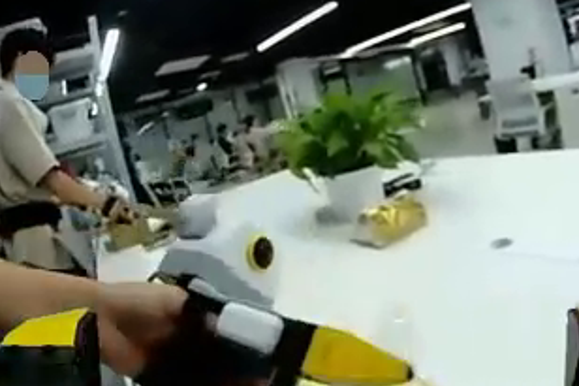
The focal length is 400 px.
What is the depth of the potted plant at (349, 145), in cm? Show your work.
Actual size ≈ 26.7 cm
Opposite edges: (320, 177), (394, 97)
Apparent size = √((394 − 320)² + (177 − 97)²) = 109 px
Distance from the camera = focal length × actual size ÷ apparent size = 400 × 26.7 ÷ 109 = 98.0 cm
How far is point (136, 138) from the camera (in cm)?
524.5
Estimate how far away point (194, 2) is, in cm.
439.9
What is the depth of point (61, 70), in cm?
222.6
